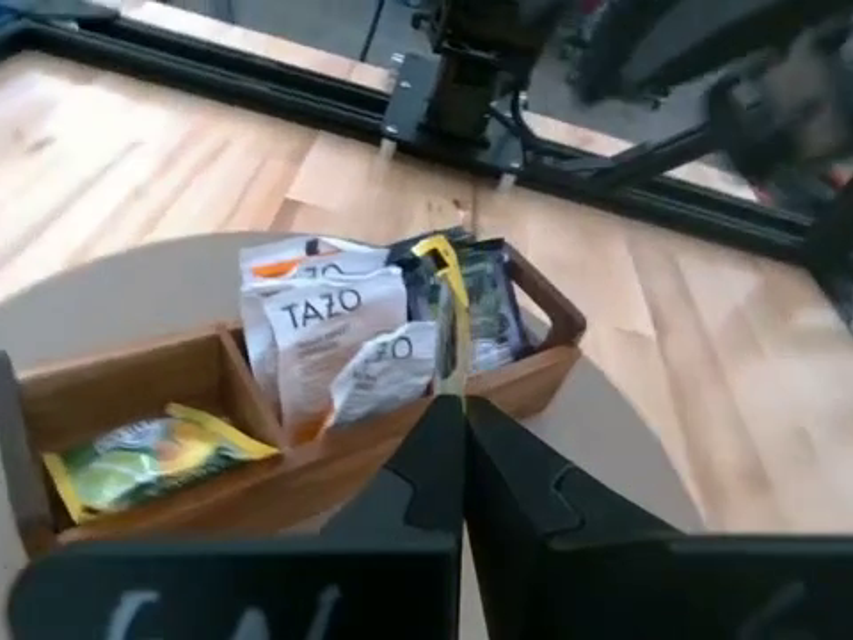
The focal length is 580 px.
- In this image, is the long wooden box at <281, 466> less than 6.3 centimetres from the tips of the fingers?
- No
